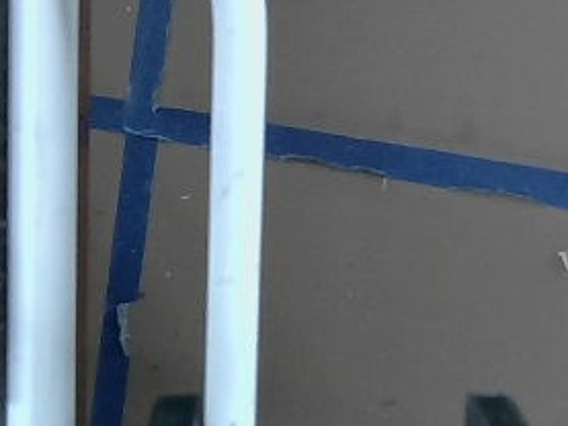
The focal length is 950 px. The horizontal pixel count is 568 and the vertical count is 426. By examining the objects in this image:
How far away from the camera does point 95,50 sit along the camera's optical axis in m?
0.269

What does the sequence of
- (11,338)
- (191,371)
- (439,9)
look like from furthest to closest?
(191,371) > (439,9) > (11,338)

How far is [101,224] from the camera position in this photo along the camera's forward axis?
278 millimetres

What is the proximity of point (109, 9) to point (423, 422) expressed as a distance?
0.477 ft

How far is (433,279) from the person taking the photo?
0.264 meters

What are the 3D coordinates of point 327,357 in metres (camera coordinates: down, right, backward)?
(0.040, 0.012, -0.273)

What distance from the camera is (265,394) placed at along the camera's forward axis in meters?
0.279

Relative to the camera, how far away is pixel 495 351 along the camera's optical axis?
10.43 inches

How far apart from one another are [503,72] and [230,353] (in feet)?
0.460

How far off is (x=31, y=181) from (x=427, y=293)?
6.40 inches

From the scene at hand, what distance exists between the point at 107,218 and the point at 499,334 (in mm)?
114

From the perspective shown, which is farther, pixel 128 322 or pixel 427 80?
pixel 128 322

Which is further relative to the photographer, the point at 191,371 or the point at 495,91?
the point at 191,371

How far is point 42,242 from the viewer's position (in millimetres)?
125

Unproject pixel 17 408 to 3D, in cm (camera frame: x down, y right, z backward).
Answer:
(2.6, -3.6, -13.0)

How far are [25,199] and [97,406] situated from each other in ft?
0.583

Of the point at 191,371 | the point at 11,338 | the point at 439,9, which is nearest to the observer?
the point at 11,338

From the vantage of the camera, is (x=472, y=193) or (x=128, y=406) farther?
(x=128, y=406)

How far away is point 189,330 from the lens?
0.915ft

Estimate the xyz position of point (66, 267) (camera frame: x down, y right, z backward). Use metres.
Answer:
(0.008, -0.031, -0.135)

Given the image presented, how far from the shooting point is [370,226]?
265 mm

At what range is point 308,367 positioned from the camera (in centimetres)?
27.5

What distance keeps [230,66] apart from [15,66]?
1.19 inches
